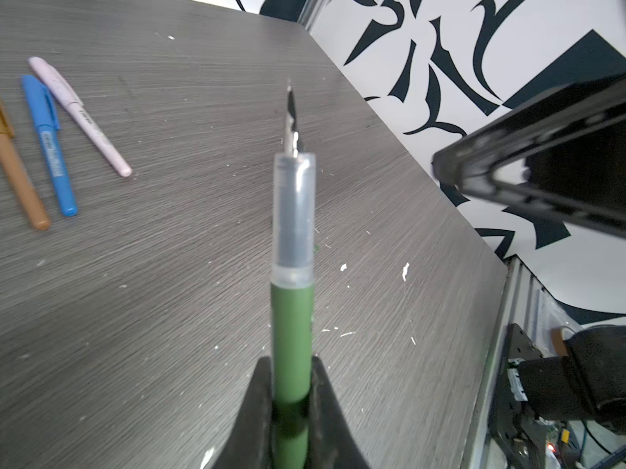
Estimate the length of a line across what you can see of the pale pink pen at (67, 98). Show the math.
Actual size ~ 14.4 cm
Edge pixels: (34, 56), (129, 174)
Size in pixels = sqrt((129 - 34)**2 + (174 - 56)**2) = 151 px
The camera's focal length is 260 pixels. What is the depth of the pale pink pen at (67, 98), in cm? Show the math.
Depth = focal length * actual size / size in pixels = 260 * 14.4 / 151 = 24.8 cm
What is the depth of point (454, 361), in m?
0.332
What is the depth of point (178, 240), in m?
0.239
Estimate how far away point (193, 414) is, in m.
0.183
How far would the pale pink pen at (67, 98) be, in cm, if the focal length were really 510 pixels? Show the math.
Depth = focal length * actual size / size in pixels = 510 * 14.4 / 151 = 48.6 cm
